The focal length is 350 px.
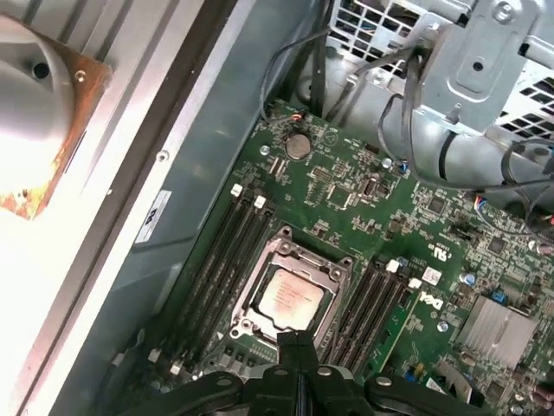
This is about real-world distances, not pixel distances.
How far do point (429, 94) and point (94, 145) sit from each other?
0.915 ft

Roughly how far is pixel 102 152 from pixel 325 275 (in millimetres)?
227

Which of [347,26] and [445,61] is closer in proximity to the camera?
[445,61]

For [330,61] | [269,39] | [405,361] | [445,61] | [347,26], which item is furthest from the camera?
[330,61]

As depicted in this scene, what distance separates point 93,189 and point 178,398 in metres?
0.270

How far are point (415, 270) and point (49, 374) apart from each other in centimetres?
25.1

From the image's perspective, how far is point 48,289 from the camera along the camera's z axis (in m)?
0.312

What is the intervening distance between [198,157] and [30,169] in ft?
0.643

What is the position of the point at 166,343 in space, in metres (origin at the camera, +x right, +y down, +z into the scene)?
(-0.089, 0.108, 0.281)

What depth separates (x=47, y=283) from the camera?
312mm

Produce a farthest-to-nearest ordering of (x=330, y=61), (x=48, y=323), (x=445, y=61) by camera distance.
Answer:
(x=330, y=61) > (x=445, y=61) > (x=48, y=323)

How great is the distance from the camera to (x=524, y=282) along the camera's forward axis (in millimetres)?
276

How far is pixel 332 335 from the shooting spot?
0.278 meters

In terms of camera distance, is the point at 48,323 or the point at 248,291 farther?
the point at 248,291

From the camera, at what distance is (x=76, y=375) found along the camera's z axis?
183 mm

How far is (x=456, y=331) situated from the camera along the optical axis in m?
0.278

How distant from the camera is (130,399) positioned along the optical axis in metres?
0.286

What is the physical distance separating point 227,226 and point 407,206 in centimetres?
14.9

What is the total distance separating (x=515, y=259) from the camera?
0.907ft

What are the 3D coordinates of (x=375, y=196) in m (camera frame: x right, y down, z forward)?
(0.082, -0.012, 0.281)

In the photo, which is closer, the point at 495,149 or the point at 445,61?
the point at 445,61

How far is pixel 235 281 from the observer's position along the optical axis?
28.2 centimetres

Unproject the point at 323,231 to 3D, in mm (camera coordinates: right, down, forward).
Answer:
(39, 17, 282)
